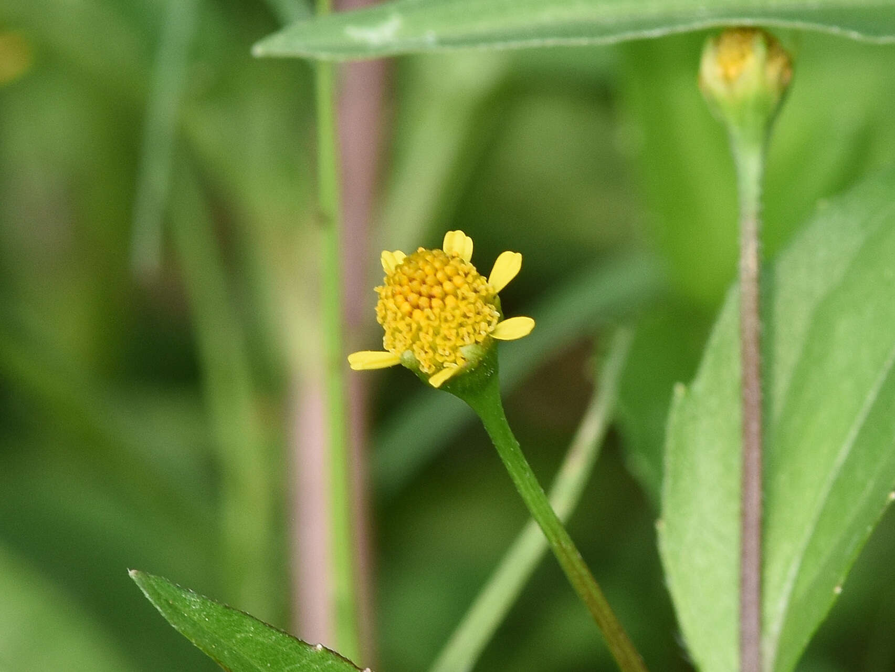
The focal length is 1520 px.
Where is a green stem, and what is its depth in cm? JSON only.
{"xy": [336, 358], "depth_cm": 9.0}
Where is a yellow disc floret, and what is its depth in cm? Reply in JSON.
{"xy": [435, 309], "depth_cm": 7.0}
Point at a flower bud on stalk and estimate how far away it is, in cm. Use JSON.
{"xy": [745, 79], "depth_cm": 7.5}
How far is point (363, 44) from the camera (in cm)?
7.4
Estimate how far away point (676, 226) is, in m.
0.115
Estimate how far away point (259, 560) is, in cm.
12.2
